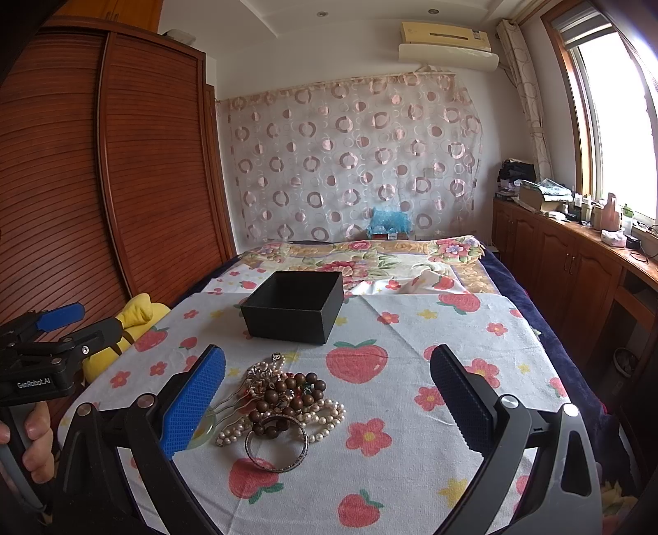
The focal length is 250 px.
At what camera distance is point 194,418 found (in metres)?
0.075

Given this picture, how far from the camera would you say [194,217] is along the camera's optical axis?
1.194 m

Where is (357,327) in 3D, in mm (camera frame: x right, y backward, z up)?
(45, -379, -77)

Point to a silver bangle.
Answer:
(276,443)

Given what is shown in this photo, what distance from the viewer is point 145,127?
29.61 inches

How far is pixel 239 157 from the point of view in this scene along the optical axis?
212.4 cm

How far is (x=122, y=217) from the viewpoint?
72.8 cm

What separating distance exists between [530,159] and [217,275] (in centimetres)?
268.5

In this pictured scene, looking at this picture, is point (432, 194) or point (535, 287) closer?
point (535, 287)

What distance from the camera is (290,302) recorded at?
0.471 meters

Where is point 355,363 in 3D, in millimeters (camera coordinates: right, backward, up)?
(34, -311, -110)

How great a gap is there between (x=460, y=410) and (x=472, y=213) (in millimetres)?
2319

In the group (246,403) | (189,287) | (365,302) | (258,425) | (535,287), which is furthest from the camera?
(535,287)

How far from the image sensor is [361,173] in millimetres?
2035

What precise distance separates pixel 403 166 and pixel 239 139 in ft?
5.043

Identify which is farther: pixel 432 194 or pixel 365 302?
pixel 432 194

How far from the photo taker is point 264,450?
0.663 ft

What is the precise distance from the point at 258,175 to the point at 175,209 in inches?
50.92
